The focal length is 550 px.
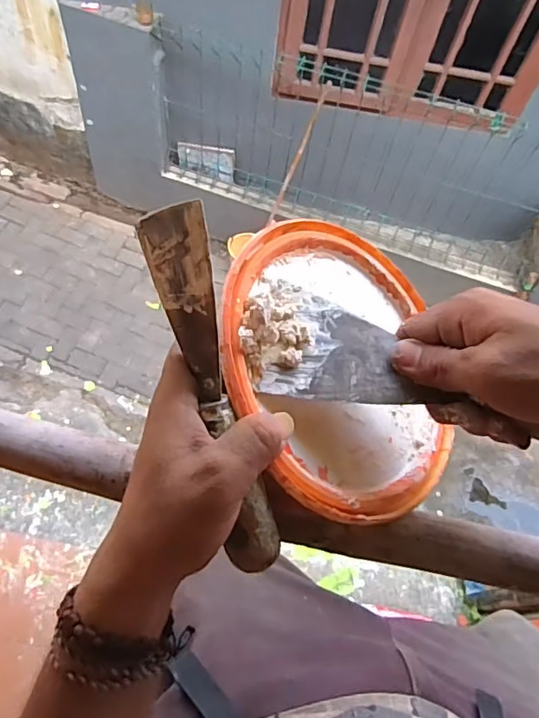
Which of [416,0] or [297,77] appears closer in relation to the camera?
[416,0]

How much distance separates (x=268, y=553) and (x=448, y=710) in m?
0.338

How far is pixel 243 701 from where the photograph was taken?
1.574 feet

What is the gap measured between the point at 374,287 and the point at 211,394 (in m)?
0.156

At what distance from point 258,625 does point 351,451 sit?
292 millimetres

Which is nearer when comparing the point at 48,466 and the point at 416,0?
the point at 48,466

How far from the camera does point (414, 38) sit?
240.5 cm

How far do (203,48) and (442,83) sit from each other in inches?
44.02

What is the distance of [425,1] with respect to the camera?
228.6 cm

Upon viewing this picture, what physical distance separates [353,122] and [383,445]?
100.45 inches

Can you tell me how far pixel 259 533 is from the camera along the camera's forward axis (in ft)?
0.873

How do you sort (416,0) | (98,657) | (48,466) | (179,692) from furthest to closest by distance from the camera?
1. (416,0)
2. (179,692)
3. (48,466)
4. (98,657)

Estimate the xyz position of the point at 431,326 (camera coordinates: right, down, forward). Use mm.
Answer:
(85, -18, 293)

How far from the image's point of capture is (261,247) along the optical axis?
1.005 feet

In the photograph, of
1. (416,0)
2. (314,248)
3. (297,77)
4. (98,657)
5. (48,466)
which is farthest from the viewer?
(297,77)

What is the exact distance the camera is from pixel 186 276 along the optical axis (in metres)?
0.250

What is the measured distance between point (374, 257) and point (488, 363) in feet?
0.435

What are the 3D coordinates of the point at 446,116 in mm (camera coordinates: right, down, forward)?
(786, -1086, 2431)

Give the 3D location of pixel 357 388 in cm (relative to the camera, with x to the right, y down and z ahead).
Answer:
(4.6, 1.5, 29.0)

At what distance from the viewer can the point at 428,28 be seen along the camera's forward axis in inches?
93.54

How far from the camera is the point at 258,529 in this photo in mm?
266

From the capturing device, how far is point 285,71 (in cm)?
255.2

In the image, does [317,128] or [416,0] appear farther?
[317,128]
